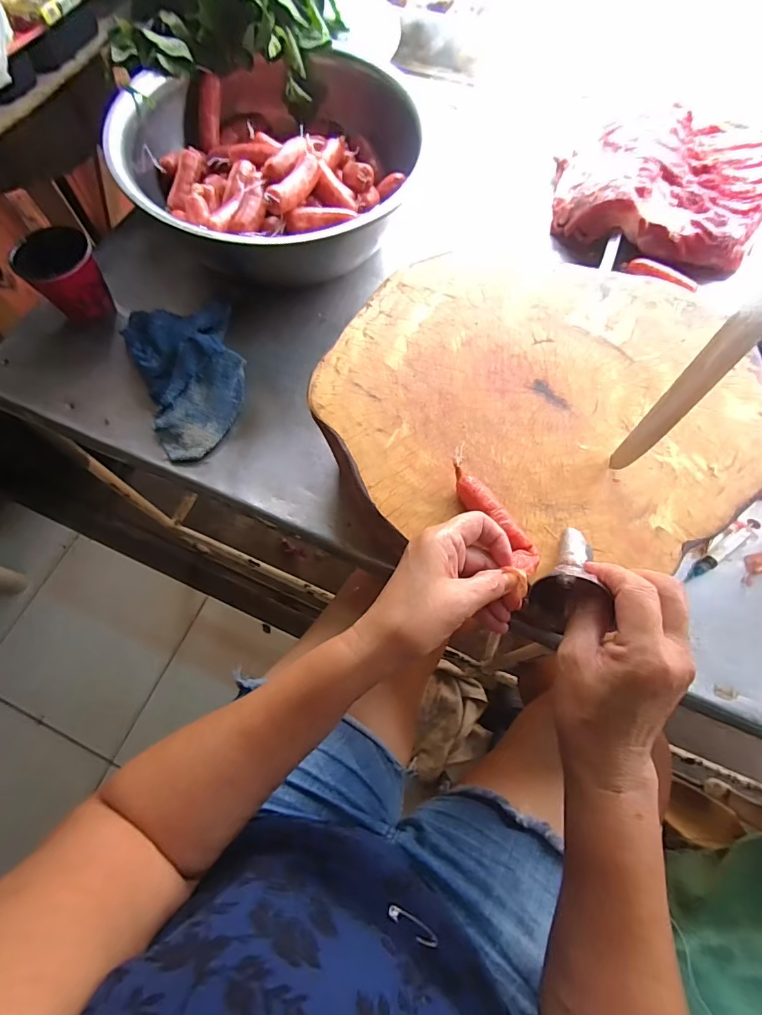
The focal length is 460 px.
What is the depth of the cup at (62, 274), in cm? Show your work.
Endpoints: (22, 239), (114, 316)
Physical size ≈ 14.3 cm
Apparent size = √((114 - 22)² + (316 - 239)²) = 120 px
Distance = focal length · physical size / apparent size = 460 · 14.3 / 120 = 54.8 cm
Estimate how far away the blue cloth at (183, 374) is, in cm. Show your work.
Endpoints: (144, 311), (195, 462)
Physical size ≈ 18.6 cm
Apparent size = √((195 - 144)² + (462 - 311)²) = 159 px
Distance = focal length · physical size / apparent size = 460 · 18.6 / 159 = 53.8 cm
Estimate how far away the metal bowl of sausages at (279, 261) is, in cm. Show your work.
Endpoints: (102, 157), (420, 157)
Physical size ≈ 40.2 cm
Apparent size = 420 - 102 = 318 px
Distance = focal length · physical size / apparent size = 460 · 40.2 / 318 = 58.2 cm
